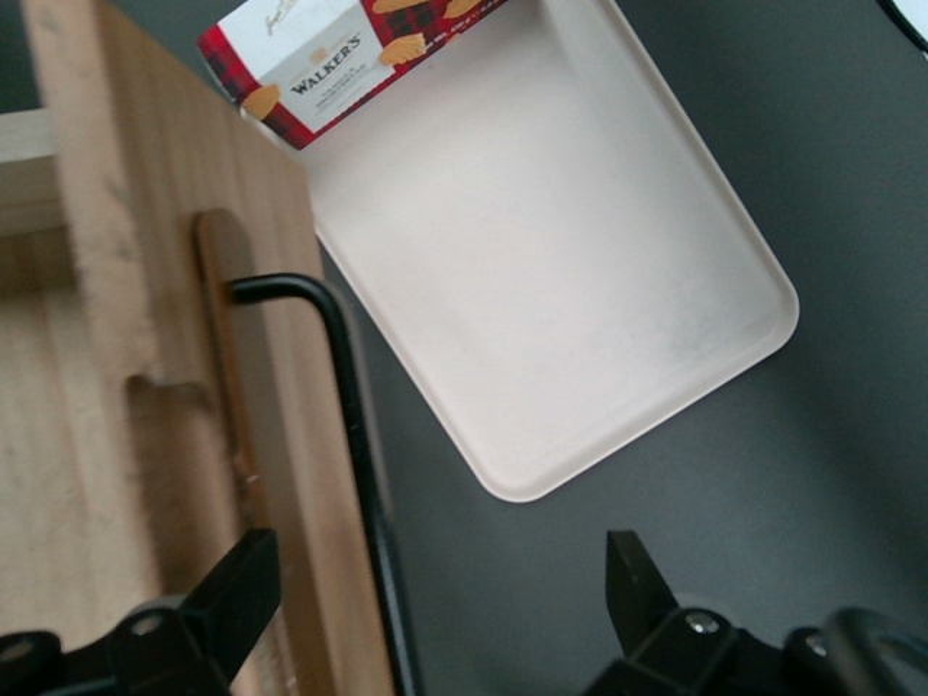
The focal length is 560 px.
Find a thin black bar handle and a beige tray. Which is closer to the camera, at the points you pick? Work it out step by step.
Thin black bar handle: pixel (355, 435), depth ≈ 15.7 cm
Beige tray: pixel (580, 290), depth ≈ 41.6 cm
Comparison: 15.7 < 41.6
Closer to the camera: thin black bar handle
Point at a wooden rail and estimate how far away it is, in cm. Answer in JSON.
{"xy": [225, 348], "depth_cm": 15.8}
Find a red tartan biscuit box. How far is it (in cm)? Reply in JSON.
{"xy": [321, 60], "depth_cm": 33.3}
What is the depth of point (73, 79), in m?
0.126
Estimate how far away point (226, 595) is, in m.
0.112
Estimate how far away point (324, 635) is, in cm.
18.4
